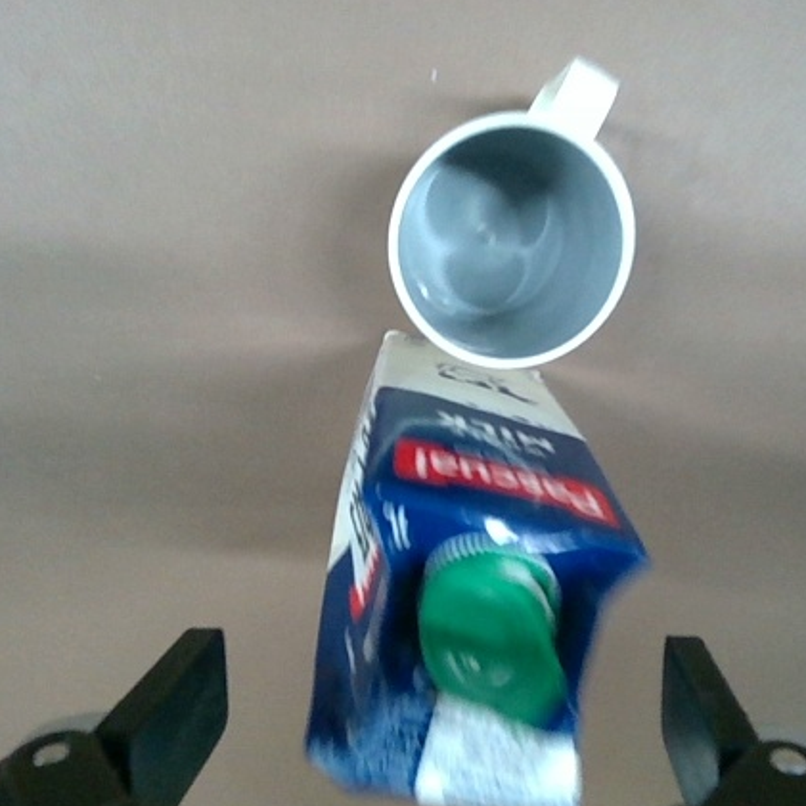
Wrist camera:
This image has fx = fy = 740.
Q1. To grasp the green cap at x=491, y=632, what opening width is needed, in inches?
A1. 1.1 inches.

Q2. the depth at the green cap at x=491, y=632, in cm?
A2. 15.0 centimetres.

